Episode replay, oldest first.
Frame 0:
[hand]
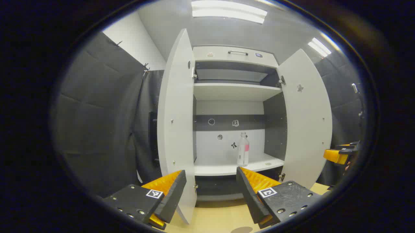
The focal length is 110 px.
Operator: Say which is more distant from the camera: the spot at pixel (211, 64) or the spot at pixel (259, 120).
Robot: the spot at pixel (259, 120)
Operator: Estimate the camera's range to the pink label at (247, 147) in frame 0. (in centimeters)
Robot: approximately 48.8cm
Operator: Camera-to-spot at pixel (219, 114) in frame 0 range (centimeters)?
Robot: approximately 71.7cm
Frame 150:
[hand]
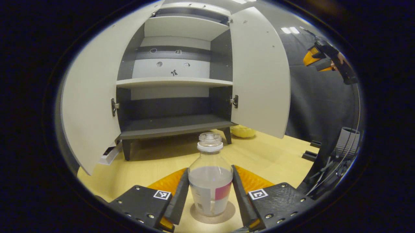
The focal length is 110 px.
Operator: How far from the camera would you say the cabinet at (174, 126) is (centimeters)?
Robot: approximately 41.2cm
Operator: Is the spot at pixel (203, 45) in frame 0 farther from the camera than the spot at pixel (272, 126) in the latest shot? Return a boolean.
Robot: true
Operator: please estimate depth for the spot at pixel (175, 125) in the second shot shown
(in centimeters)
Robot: approximately 42.6cm
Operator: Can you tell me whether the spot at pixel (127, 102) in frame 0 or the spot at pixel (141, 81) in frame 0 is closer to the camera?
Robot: the spot at pixel (127, 102) in frame 0
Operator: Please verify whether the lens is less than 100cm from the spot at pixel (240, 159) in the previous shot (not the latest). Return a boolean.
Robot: true
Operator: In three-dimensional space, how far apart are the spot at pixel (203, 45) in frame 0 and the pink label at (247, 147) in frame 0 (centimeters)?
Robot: approximately 75.8cm
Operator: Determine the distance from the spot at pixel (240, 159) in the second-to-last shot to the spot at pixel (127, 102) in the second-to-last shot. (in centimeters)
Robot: approximately 119.1cm
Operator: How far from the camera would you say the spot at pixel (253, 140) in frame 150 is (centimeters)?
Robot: approximately 55.6cm
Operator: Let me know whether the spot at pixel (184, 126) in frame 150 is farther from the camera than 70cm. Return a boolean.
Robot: false
